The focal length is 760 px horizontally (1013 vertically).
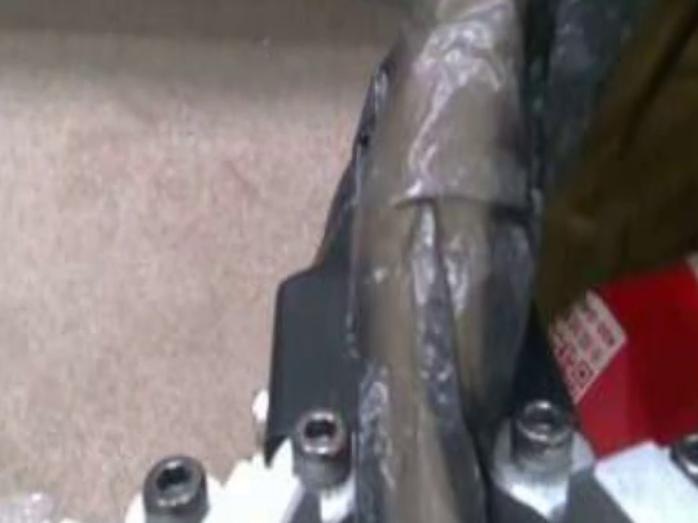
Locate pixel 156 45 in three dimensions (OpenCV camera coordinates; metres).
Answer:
(-0.167, -0.141, 0.649)

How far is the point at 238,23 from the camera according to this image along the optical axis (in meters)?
0.657

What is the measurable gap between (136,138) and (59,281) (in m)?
0.113

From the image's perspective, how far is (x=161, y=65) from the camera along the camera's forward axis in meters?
0.634

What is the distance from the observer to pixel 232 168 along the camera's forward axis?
0.566 metres

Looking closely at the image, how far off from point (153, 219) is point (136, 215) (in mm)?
15

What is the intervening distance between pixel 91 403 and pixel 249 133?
7.84 inches

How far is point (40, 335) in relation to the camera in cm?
50.3

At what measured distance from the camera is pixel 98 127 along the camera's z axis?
60.1cm

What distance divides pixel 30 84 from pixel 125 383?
267mm

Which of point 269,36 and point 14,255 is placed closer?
point 14,255

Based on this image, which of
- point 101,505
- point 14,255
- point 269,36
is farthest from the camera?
point 269,36

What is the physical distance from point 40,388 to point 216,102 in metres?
0.221

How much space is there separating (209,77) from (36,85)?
0.499 feet

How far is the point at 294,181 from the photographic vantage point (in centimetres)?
55.6

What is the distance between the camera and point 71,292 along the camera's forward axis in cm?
51.9

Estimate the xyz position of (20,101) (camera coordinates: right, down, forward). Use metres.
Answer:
(-0.277, -0.102, 0.624)

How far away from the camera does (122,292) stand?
51.5cm

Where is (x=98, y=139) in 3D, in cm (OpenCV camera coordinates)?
(-20.0, -7.3, 59.5)

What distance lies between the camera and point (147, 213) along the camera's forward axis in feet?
1.803

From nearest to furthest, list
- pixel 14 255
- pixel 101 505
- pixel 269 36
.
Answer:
pixel 101 505 < pixel 14 255 < pixel 269 36

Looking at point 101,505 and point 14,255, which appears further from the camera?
point 14,255
